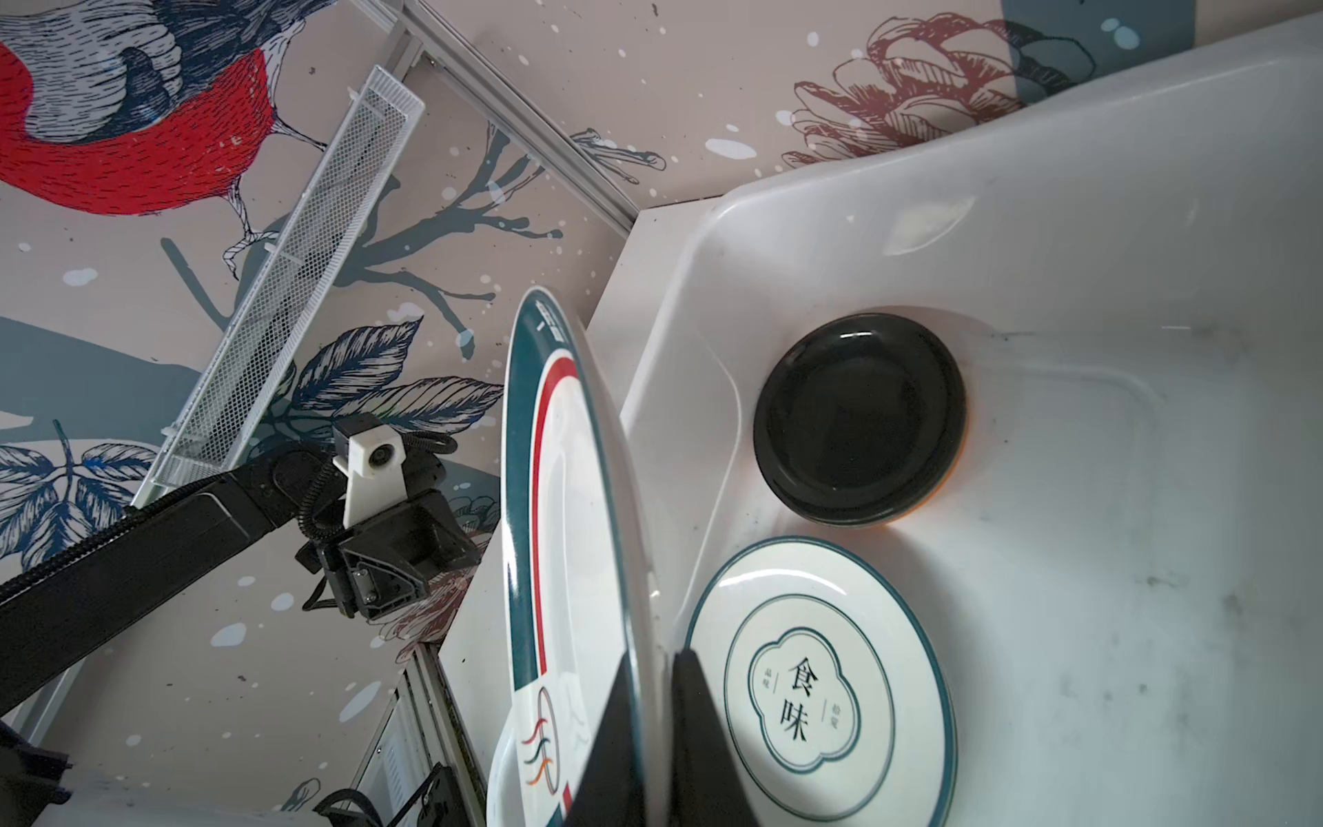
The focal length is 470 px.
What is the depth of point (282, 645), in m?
0.63
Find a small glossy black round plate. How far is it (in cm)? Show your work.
Pixel: (858, 419)
Endpoints: (754, 419), (966, 419)
Span in the image = 966 - 754 = 212 px
Physical span ≈ 14.6 cm
Distance = focal length * physical span / span in the image = 470 * 14.6 / 212 = 32.4 cm
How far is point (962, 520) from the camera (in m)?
0.29
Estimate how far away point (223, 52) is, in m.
0.49
